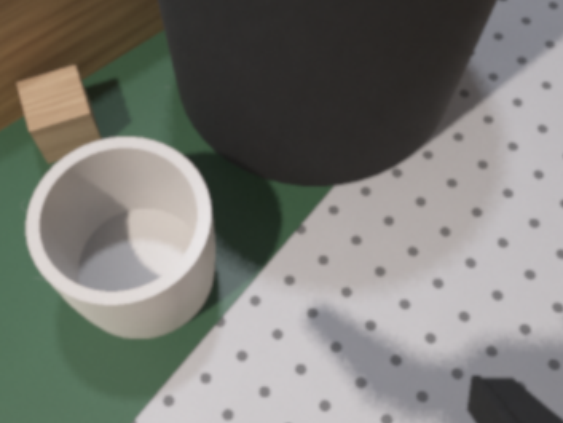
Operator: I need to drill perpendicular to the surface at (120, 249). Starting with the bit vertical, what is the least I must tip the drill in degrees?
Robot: 0
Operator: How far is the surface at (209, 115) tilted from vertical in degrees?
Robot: 1
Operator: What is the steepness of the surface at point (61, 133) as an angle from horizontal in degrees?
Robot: 90
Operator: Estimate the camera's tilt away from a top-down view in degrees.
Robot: 27
